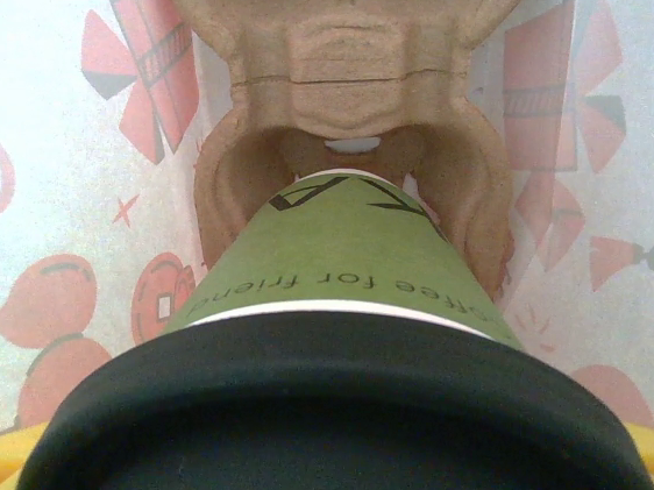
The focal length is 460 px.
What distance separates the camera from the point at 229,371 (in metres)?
0.05

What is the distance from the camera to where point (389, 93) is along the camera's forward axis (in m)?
0.14

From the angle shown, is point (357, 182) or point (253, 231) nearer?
point (253, 231)

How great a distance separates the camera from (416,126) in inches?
5.76

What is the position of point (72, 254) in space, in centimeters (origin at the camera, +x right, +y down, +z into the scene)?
(-6.2, 0.2, 10.9)

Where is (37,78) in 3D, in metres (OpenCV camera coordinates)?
(-0.065, -0.038, 0.102)

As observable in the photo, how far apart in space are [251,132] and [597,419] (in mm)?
122

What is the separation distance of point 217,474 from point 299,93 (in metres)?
0.12

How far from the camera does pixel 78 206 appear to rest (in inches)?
4.38

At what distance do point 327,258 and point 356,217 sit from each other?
0.080ft

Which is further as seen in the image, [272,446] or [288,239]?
[288,239]

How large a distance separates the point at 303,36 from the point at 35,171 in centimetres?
7.9

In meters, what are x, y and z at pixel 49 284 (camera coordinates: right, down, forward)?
(-0.063, 0.009, 0.102)

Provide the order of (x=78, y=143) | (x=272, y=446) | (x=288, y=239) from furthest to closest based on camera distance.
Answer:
(x=78, y=143), (x=288, y=239), (x=272, y=446)

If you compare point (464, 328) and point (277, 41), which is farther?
point (277, 41)

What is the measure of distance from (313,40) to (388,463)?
0.12 meters

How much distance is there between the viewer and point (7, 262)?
3.63 inches

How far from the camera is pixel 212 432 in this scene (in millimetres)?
50

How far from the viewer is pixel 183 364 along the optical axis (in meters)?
0.05

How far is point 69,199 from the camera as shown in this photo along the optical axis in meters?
0.11

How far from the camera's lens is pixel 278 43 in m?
0.14

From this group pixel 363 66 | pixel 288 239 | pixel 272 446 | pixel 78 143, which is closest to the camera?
pixel 272 446

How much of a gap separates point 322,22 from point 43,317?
106mm
